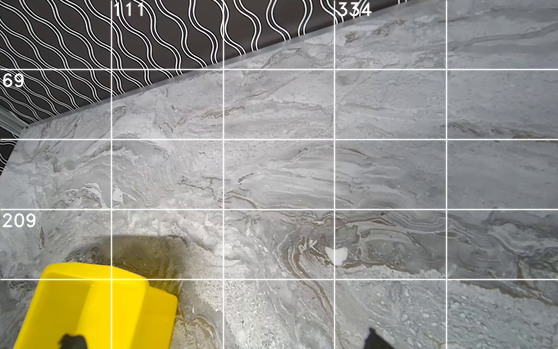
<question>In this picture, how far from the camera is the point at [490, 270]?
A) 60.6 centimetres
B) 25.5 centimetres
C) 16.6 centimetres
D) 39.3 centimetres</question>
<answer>B)</answer>
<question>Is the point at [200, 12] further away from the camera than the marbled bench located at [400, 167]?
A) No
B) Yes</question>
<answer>B)</answer>
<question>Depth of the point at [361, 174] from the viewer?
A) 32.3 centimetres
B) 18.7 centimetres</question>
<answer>A)</answer>
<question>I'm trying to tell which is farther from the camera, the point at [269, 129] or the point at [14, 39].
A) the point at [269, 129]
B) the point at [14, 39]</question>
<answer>B)</answer>
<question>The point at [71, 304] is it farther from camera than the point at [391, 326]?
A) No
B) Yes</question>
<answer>B)</answer>
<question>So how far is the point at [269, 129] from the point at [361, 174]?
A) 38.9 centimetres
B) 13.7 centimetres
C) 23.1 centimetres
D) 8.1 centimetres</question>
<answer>B)</answer>
